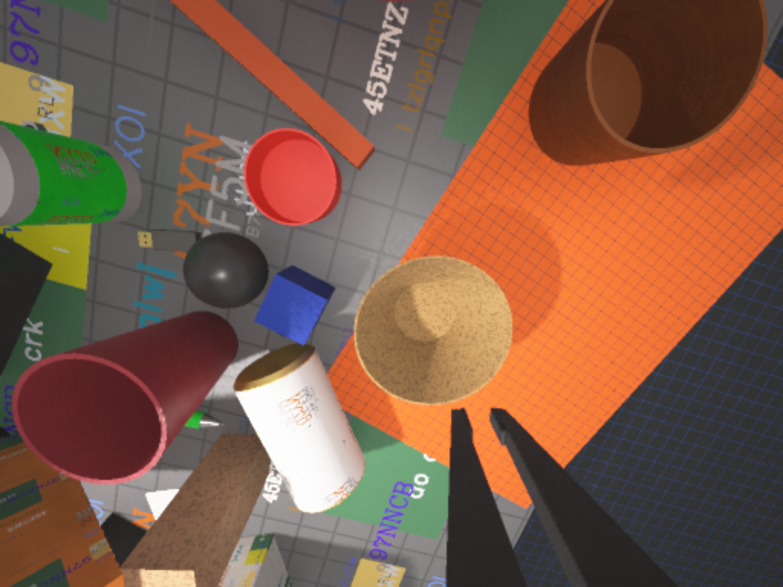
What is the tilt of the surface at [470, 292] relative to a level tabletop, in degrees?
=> ~62 deg
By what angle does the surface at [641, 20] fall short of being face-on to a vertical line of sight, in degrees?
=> ~87 deg
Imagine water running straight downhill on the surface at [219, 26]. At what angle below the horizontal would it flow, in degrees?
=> ~0 deg
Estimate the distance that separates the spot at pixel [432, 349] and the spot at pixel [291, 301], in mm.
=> ~123 mm
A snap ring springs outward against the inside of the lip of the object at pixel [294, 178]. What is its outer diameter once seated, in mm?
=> ~60 mm
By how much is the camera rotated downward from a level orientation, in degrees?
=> ~76 deg
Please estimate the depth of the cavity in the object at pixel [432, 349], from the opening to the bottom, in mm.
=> ~52 mm
